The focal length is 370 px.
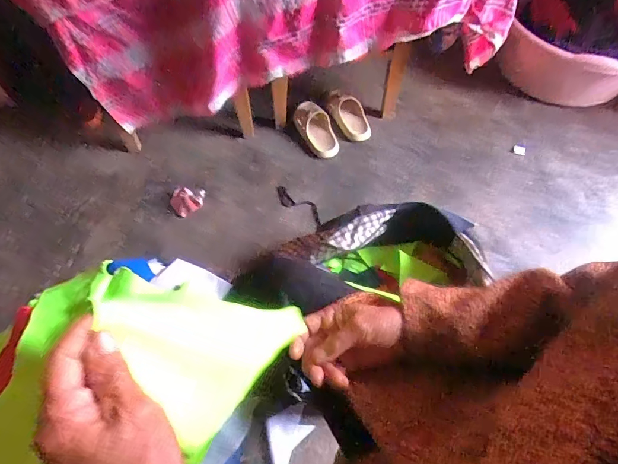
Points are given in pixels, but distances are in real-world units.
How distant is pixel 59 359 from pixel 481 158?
3.709 ft

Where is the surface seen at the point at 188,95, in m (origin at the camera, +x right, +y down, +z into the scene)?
(-0.303, -0.342, 0.930)

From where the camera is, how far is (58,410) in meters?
0.197

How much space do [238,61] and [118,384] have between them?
2.548 ft

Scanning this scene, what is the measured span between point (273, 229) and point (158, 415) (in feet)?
2.586

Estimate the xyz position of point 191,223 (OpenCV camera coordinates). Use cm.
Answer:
(-31.7, -2.2, 100.2)

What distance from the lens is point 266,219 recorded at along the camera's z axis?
3.310ft

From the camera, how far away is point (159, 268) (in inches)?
18.25

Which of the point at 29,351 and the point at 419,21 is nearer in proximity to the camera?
the point at 29,351

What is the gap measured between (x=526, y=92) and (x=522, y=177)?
0.325 metres

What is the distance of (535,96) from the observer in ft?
3.918

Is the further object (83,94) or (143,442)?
(83,94)

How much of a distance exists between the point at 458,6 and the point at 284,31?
359 millimetres

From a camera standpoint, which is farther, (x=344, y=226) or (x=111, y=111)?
(x=111, y=111)

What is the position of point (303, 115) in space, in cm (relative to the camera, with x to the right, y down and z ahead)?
(-1.5, -34.5, 109.6)

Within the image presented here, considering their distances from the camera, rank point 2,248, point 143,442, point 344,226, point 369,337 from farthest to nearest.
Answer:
point 2,248, point 344,226, point 369,337, point 143,442

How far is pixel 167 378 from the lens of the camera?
249mm

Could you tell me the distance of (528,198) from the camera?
102.0 centimetres

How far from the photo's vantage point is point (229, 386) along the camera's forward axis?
11.04 inches

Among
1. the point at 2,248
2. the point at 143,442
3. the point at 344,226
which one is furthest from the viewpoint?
the point at 2,248

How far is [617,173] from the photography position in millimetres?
1066

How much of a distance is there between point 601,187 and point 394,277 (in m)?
0.720

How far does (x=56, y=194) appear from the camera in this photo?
1.021 m
